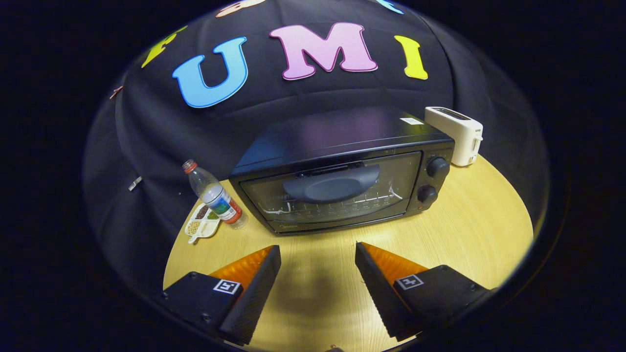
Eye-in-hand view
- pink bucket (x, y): Not in this picture
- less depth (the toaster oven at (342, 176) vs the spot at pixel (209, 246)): toaster oven at (342, 176)
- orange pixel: Not found
